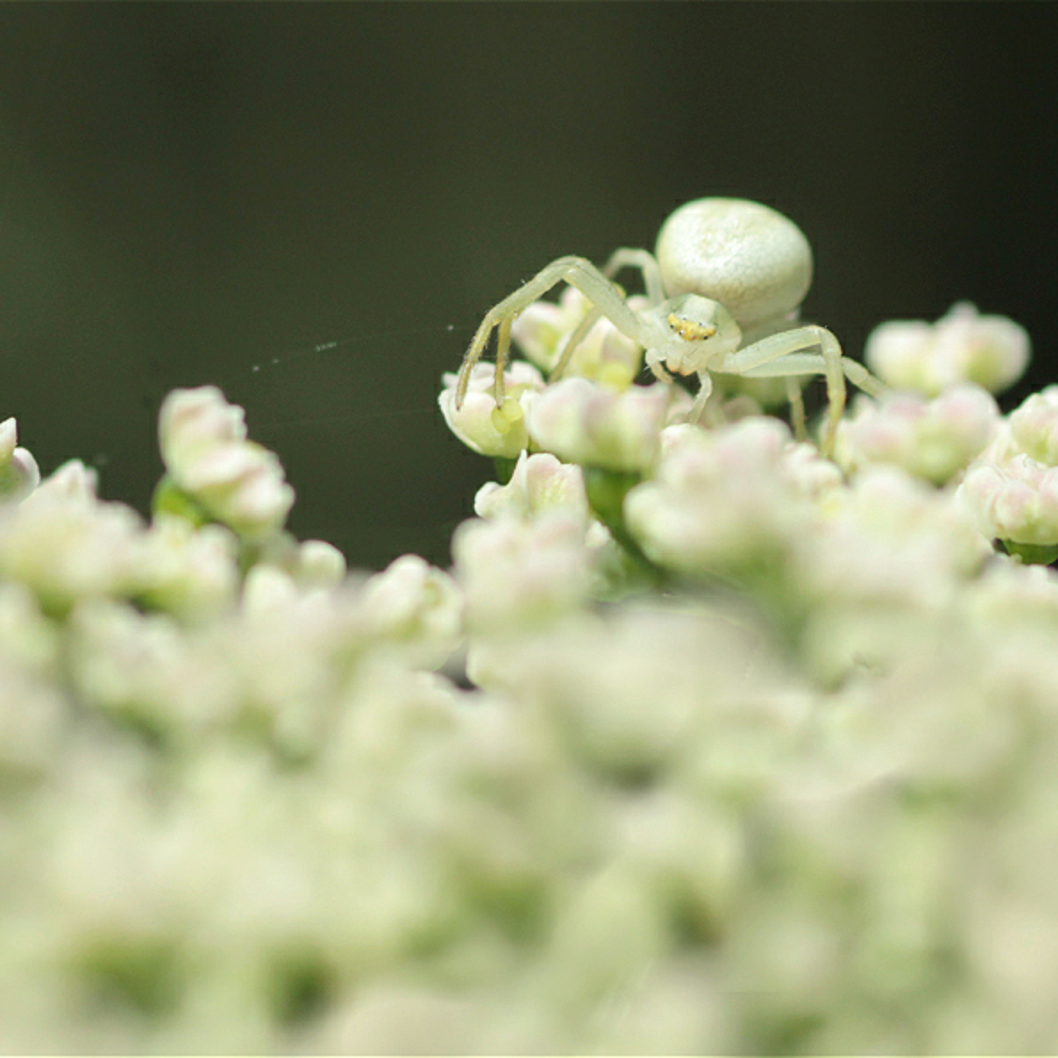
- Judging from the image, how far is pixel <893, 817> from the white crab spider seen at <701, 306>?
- Around 4.0 cm.
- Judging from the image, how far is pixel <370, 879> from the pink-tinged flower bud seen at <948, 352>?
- Around 4.3 cm.
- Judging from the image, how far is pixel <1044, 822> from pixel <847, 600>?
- Around 0.7 cm.
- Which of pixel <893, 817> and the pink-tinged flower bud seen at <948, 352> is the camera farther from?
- The pink-tinged flower bud seen at <948, 352>.
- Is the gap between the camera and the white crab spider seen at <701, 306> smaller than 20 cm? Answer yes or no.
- Yes.
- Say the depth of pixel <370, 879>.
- Around 5.6 cm.
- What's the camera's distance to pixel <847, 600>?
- Around 5.9 cm.
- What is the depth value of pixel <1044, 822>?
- Around 5.5 cm.
